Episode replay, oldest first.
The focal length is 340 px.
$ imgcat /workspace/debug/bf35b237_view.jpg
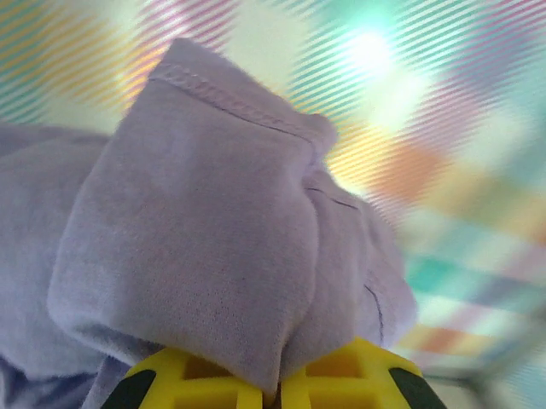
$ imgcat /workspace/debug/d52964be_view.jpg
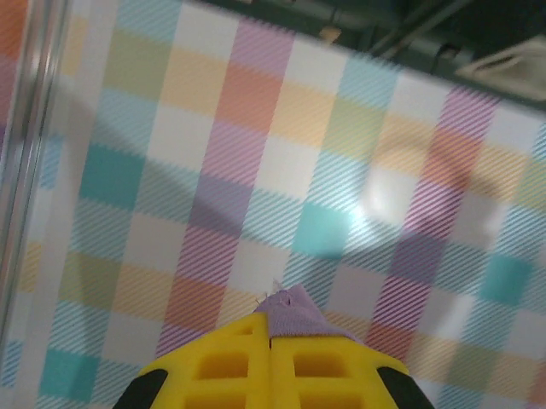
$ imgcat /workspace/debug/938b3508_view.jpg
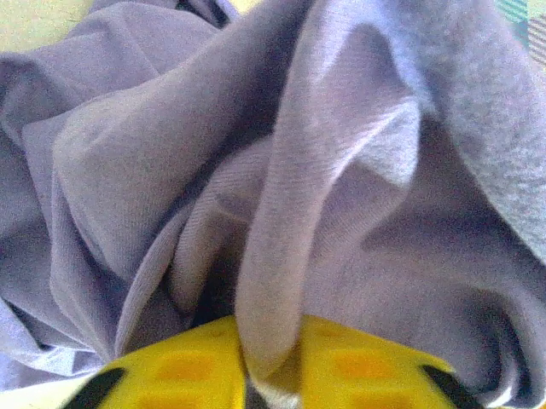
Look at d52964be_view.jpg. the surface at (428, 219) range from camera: 57cm
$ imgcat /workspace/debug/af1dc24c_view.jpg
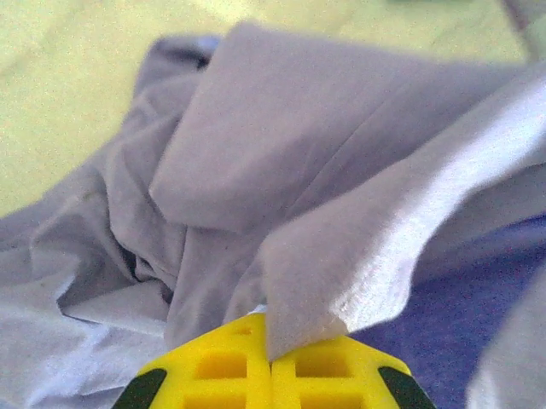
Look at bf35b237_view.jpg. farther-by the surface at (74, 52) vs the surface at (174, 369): 30cm
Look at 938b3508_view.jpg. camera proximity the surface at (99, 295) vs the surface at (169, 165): the surface at (169, 165)
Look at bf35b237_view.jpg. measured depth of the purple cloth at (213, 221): 8cm
